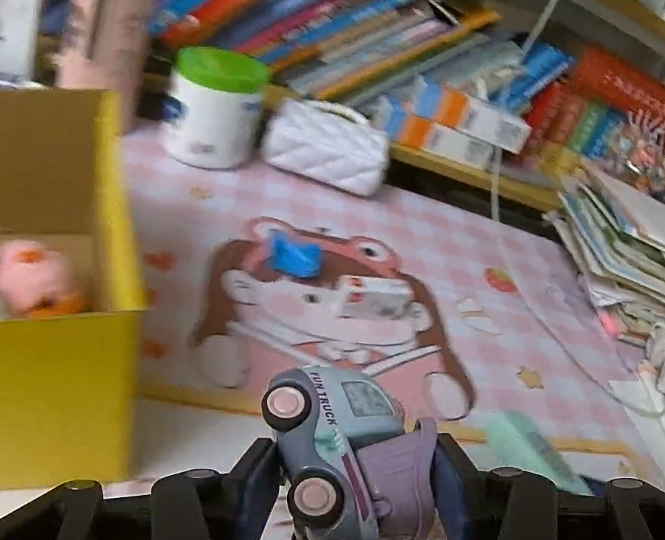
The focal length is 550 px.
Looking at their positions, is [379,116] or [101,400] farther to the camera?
[379,116]

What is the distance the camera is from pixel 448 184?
682 mm

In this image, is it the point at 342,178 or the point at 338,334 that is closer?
the point at 338,334

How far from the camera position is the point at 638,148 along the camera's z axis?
65.6 cm

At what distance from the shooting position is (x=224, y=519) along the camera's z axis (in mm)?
97

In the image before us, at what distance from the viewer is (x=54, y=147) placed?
33.4 centimetres

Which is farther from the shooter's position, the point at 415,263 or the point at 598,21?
the point at 598,21

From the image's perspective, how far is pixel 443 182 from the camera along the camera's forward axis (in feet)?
2.229

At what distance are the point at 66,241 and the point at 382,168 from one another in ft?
1.033

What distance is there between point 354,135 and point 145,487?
417 mm

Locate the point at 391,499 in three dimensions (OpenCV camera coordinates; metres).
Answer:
(0.014, 0.056, 0.126)

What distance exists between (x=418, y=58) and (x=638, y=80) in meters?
0.335

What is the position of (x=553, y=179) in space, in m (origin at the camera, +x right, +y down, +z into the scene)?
(0.321, -0.136, 0.754)

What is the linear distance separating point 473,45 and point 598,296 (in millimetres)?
341

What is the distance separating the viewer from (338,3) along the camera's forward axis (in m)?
0.601

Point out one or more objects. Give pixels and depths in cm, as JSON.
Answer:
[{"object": "pink toy", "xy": [32, 272], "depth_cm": 27.3}, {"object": "green-lidded tub", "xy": [216, 106], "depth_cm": 48.7}, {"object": "grey toy truck", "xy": [331, 457], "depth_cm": 13.2}]

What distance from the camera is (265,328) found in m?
0.379

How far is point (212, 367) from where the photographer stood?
0.336 meters
